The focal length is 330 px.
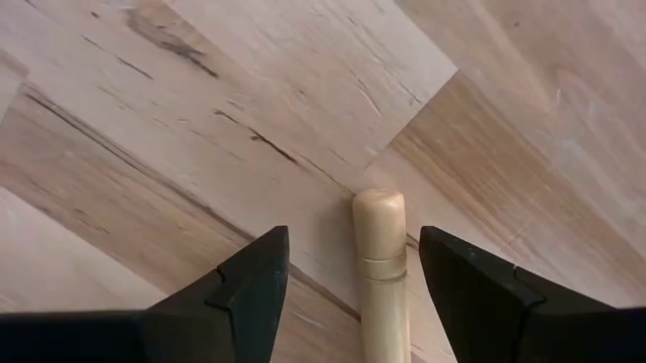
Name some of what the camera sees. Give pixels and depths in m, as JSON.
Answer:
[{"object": "light wooden tool handle", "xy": [381, 264], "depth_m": 0.108}]

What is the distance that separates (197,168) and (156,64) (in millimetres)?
36

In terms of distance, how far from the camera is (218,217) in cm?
11.9

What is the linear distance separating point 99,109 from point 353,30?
3.42 inches

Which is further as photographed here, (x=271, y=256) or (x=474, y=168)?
(x=474, y=168)

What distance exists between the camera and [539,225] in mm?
124

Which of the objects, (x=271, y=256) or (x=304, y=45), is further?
(x=304, y=45)

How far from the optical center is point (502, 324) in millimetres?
65

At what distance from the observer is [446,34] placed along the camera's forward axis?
0.102 metres

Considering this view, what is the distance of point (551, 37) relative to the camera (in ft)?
0.337

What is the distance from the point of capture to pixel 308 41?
10.2cm

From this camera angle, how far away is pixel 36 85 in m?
0.104

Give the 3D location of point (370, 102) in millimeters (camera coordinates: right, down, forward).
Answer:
(14, -26, 108)

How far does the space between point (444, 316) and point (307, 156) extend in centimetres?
6.5

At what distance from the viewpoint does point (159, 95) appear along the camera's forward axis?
0.106 meters

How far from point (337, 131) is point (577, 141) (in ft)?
0.276

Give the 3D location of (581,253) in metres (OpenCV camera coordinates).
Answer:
(0.099, 0.029, 0.128)
